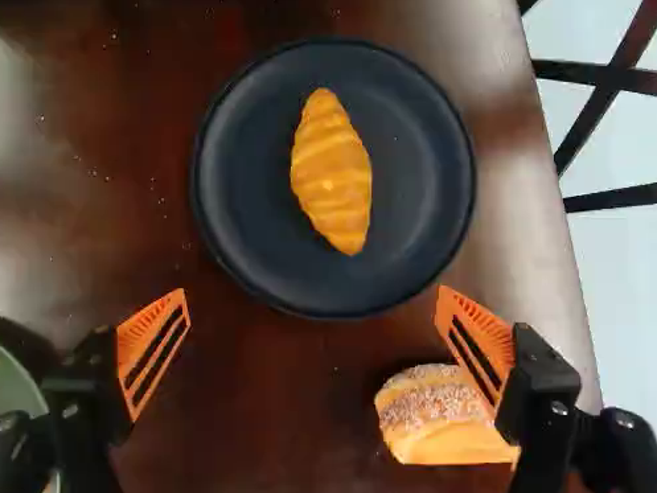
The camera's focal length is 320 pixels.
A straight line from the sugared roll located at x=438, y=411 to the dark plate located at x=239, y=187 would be 24.6 centimeters long.
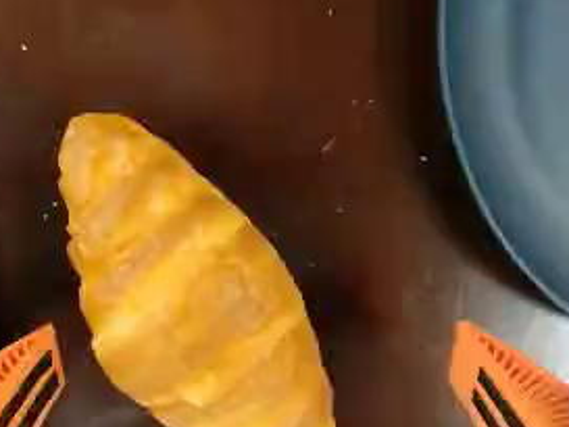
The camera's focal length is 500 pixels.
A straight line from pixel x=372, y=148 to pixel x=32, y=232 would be 12.9 centimeters long.
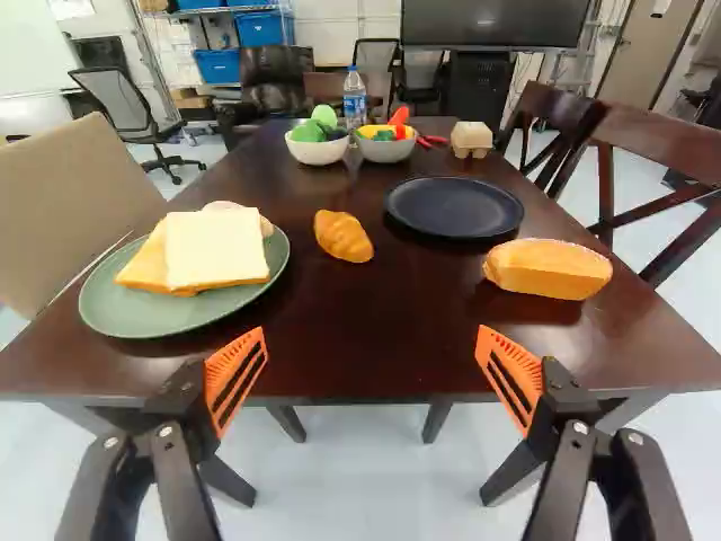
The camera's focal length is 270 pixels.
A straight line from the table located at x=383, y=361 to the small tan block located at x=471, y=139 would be 68.0 centimeters long.
